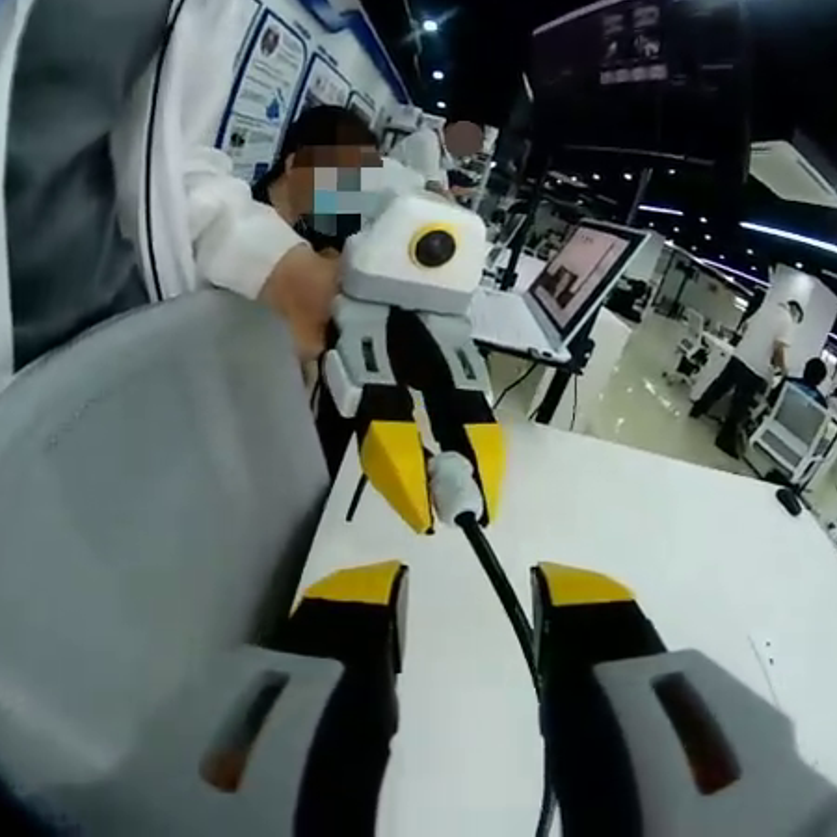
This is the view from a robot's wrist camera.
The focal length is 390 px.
[request] Please tell me the depth of the gland as seen from the camera.
[reply] 15 cm
[request] What's the minimum gripper opening that fits around the gland?
[reply] 2 cm
